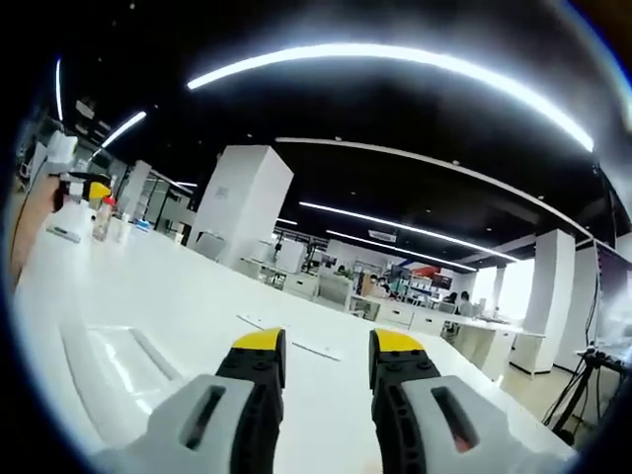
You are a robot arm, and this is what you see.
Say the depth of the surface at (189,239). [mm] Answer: The camera is 3130mm from the surface at (189,239).
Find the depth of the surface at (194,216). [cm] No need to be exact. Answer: Close to 334cm.
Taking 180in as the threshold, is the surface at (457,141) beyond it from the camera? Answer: no
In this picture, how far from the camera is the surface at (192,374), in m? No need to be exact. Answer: The depth is 0.20m.
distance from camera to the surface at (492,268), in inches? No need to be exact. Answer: It's roughly 173in from the lens.
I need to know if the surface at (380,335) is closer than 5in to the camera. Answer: yes
